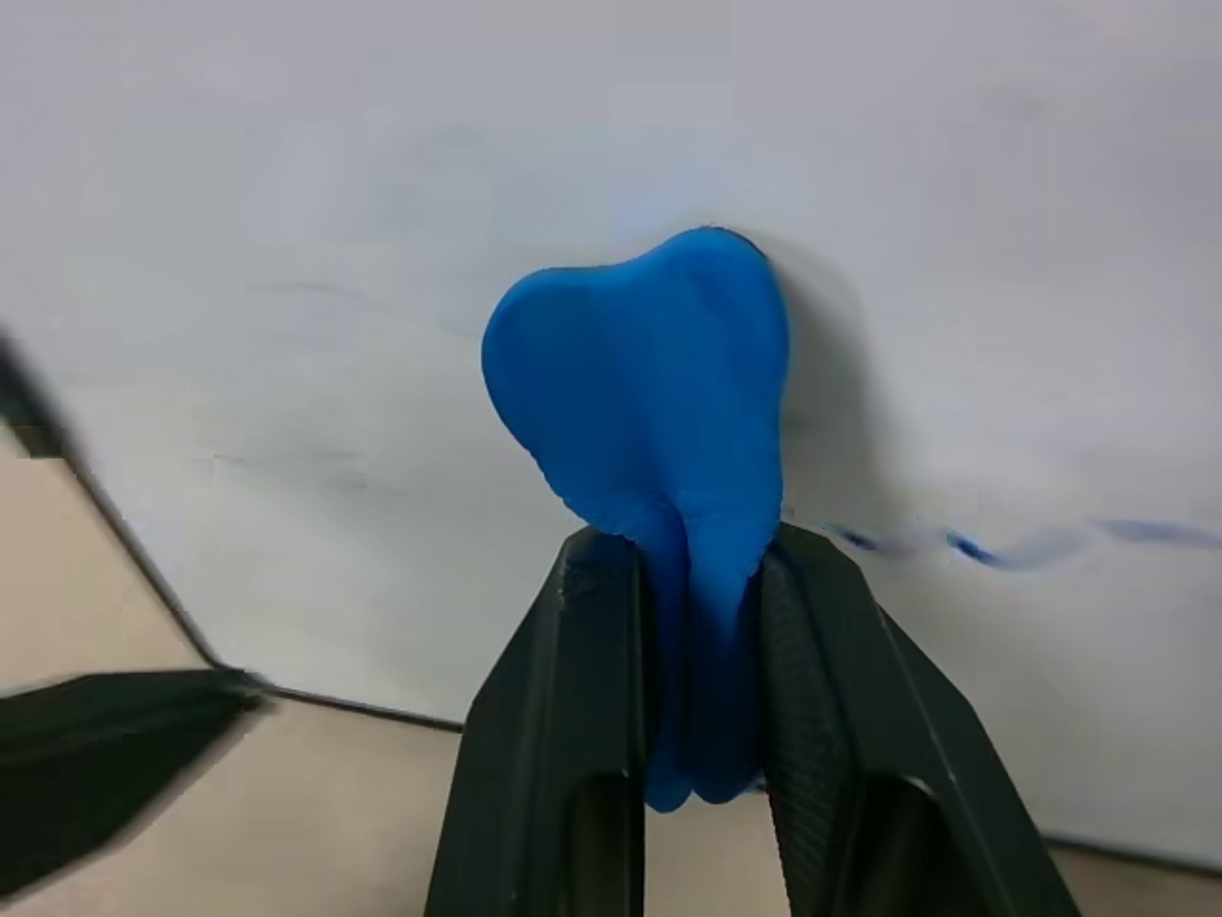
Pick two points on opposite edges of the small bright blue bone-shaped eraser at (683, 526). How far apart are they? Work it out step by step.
Real span ≈ 5.9 cm
Edge pixels: (613, 265), (752, 780)
Span in pixels = √((752 − 613)² + (780 − 265)²) = 533 px
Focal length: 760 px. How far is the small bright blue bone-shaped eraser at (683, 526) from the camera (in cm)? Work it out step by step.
Distance = focal length × real span / span in pixels = 760 × 5.9 / 533 = 8.4 cm
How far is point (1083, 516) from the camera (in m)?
0.097
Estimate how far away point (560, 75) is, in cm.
8.4
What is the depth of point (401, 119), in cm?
8.9
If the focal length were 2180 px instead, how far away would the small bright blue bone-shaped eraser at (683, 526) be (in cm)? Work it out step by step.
Distance = focal length × real span / span in pixels = 2180 × 5.9 / 533 = 24.1 cm
